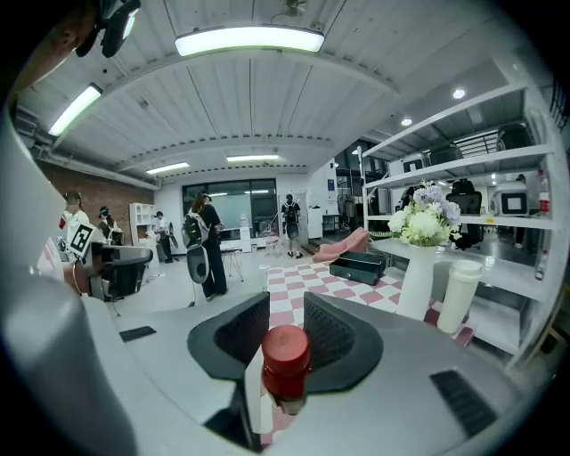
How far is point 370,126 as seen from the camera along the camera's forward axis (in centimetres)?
189.3

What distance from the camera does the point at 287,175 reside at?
4844mm

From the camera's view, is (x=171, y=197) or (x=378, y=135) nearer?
(x=171, y=197)

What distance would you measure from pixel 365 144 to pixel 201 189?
8080 millimetres

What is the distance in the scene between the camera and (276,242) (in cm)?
423.1

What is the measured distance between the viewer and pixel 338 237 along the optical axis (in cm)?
467.3

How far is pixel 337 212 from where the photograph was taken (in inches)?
209.06

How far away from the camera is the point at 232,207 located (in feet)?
15.546

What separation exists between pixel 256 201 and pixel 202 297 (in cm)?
372.7

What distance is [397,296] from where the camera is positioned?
40.0 cm

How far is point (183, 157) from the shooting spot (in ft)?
9.469

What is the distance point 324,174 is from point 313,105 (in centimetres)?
351.3

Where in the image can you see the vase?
[413,286]

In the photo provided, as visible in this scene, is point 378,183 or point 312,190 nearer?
point 378,183

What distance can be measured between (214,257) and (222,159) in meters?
3.172

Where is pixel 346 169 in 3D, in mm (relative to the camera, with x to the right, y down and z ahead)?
(2656, -2613, 5589)

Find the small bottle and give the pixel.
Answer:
(286, 356)

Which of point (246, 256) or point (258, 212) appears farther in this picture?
point (258, 212)

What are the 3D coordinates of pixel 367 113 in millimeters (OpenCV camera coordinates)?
(1427, -2034, 1772)
